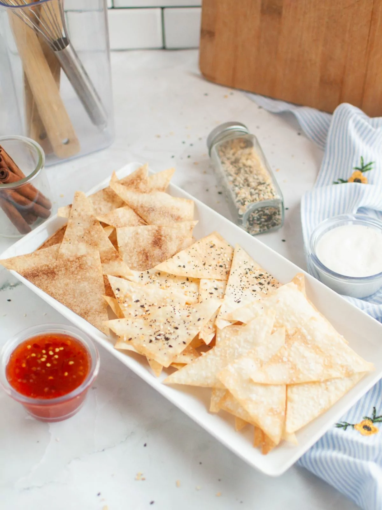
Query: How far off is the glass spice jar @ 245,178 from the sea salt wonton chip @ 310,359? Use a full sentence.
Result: The sea salt wonton chip @ 310,359 and the glass spice jar @ 245,178 sit about 223 mm from each other.
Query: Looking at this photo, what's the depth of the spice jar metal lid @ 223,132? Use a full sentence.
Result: From where the picture was taken, the spice jar metal lid @ 223,132 is about 863 mm away.
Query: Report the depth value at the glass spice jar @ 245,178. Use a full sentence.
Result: The range from the camera to the glass spice jar @ 245,178 is 829 mm.
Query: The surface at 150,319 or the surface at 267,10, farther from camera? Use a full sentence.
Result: As for the surface at 150,319 and the surface at 267,10, the farther away is the surface at 267,10.
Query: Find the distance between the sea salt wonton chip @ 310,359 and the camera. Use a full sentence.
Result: The sea salt wonton chip @ 310,359 appears at a camera distance of 671 mm.
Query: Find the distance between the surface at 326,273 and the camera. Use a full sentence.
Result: Along the camera's viewing axis, the surface at 326,273 is 756 mm out.
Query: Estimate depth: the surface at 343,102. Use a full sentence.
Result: The surface at 343,102 is at a depth of 921 mm.
